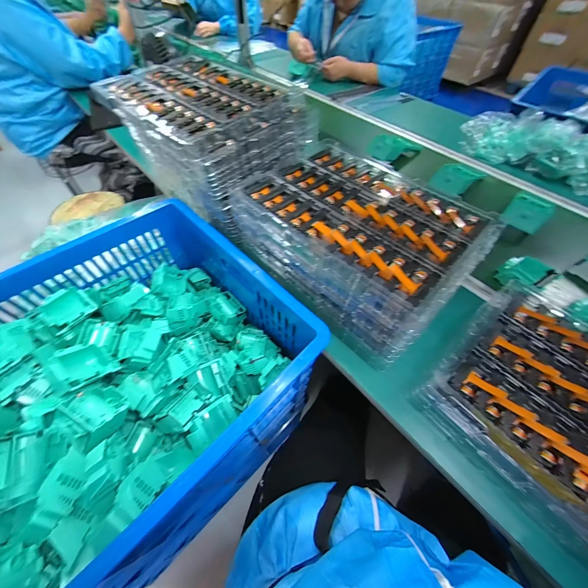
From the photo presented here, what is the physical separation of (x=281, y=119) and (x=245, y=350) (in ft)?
1.570

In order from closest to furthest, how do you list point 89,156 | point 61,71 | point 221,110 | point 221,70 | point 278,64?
point 221,110 → point 221,70 → point 61,71 → point 89,156 → point 278,64

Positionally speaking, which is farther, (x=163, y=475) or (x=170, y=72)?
(x=170, y=72)

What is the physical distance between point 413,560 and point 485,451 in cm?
17.2

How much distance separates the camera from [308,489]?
0.420m

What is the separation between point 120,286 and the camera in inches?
22.40

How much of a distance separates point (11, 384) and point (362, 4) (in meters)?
1.740

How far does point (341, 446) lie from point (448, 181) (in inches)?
28.83

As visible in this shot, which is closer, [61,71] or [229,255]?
[229,255]

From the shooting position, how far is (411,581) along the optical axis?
0.209 meters

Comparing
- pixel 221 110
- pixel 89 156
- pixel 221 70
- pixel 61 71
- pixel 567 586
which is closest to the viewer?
pixel 567 586

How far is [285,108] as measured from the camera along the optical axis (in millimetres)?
527

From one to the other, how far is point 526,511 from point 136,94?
0.972 m

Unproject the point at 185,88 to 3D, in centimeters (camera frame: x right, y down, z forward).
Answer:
(-23.1, -44.0, 55.8)

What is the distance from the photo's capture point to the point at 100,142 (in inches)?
50.79

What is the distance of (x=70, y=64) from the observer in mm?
1065

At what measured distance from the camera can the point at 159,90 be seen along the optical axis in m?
0.567

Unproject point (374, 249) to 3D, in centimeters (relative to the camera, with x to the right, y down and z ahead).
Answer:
(11.8, -6.4, 37.9)

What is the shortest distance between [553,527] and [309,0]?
6.360 ft

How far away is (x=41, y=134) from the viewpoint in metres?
1.201

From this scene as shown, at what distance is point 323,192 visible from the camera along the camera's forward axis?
18.44 inches

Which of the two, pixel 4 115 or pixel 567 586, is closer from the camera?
pixel 567 586

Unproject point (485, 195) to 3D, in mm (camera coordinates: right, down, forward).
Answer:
(663, -339, 901)
